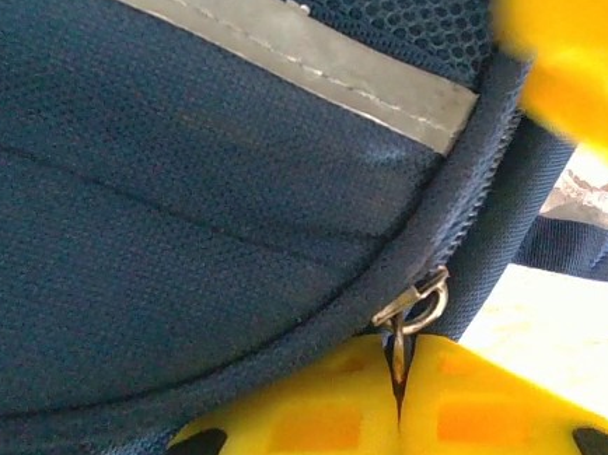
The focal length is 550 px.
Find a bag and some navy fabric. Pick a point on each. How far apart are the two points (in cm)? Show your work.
Bag: pixel (248, 217), depth ≈ 7.9 cm
Navy fabric: pixel (572, 248), depth ≈ 24.4 cm
Difference across the image ≈ 10.6 cm
Depth difference = 24.4 − 7.9 = 16.5 cm
Total distance = √(difference across the image² + depth difference²) = √(10.6² + 16.5²) = 19.6 cm
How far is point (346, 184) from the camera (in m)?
0.078
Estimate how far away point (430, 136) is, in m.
0.078
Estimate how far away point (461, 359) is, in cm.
8.2
